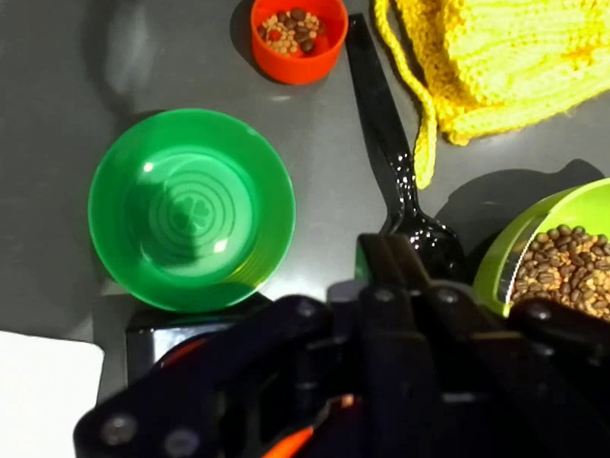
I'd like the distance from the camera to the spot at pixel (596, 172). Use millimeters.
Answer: 453 millimeters.
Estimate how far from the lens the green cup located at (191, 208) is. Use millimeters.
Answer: 365 millimeters.
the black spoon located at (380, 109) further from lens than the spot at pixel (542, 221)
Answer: Yep.
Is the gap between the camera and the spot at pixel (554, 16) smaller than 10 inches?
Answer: Nope.
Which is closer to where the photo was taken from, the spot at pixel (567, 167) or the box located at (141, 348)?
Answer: The box located at (141, 348).
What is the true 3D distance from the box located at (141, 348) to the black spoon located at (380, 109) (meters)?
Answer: 0.227 meters.
